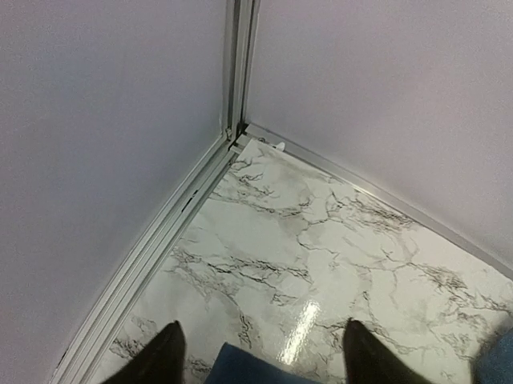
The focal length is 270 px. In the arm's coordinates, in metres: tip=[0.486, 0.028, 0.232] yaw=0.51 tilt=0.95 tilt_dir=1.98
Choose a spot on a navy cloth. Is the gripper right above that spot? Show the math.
Navy cloth: pixel (236, 367)
Spot straight below the gripper: (239, 337)
Offset right in the image ≈ -0.004 m
Offset up in the image ≈ -0.037 m
Image right, in the arm's axes = (cos(yaw), sin(yaw)) = (cos(0.51), sin(0.51)) = (0.873, 0.488)
Image up, in the arm's axes = (-sin(yaw), cos(yaw)) = (-0.488, 0.873)
Move = offset right · image right + offset up · image up = -0.004 · (0.873, 0.488) + (-0.037) · (-0.488, 0.873) = (0.015, -0.034) m
New position = tip + move = (0.486, 0.028) + (0.015, -0.034) = (0.501, -0.006) m
Distance to move = √(0.015² + (-0.034)²) = 0.037 m
Lined up (within 0.02 m)? 0.037 ≥ 0.02, so no
